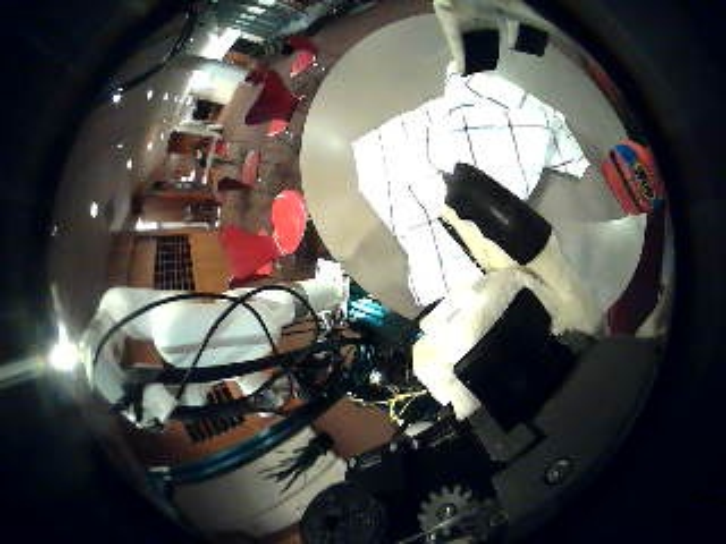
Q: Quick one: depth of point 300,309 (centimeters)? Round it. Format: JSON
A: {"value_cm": 38}
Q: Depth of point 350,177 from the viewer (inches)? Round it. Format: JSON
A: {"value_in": 14}
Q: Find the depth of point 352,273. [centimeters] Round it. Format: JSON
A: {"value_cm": 38}
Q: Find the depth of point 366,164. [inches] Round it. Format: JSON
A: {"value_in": 13}
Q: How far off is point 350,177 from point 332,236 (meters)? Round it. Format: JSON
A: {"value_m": 0.14}
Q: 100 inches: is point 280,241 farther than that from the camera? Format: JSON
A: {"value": false}
